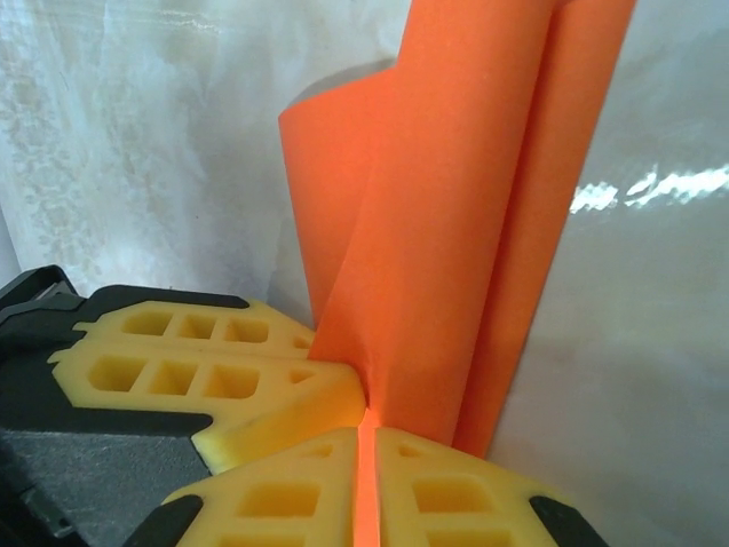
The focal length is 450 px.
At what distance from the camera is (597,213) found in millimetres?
63

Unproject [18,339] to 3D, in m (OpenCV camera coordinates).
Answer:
(-0.075, 0.014, 0.096)

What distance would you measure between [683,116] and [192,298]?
10.8 cm

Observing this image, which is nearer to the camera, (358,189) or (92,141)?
(358,189)

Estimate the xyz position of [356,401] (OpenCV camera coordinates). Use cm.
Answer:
(-0.2, 2.8, 9.8)

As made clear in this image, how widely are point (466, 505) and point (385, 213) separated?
1.99 inches

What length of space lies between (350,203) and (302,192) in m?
0.018

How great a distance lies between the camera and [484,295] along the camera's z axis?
77 millimetres

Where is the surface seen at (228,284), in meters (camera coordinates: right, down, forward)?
(-0.046, 0.004, 0.152)

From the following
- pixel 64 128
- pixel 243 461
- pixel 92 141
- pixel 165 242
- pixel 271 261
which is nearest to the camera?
pixel 243 461

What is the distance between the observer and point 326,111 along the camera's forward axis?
9.4 centimetres

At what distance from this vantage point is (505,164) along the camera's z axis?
6.7 cm

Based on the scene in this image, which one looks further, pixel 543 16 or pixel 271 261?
pixel 271 261

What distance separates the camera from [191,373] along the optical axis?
95 mm

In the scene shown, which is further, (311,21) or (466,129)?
(311,21)

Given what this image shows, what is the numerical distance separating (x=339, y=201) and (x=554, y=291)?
49 mm

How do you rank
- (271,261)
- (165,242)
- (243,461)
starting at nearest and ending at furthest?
1. (243,461)
2. (271,261)
3. (165,242)

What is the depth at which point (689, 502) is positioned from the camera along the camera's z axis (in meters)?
0.063

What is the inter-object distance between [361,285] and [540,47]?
53mm

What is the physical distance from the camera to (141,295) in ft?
0.380

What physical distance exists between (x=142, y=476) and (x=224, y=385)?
0.92 inches

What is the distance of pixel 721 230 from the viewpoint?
5.3cm

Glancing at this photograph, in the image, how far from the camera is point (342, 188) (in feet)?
0.317
